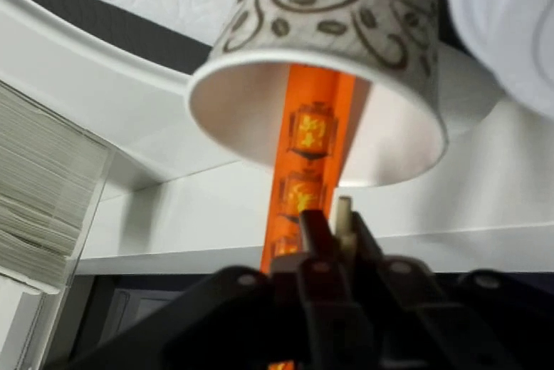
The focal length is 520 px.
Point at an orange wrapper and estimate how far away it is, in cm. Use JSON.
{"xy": [320, 88], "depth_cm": 20.6}
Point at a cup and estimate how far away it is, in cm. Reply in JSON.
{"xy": [336, 11], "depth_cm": 15.0}
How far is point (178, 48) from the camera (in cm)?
35.4
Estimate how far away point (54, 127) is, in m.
0.582
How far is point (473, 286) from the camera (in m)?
0.118
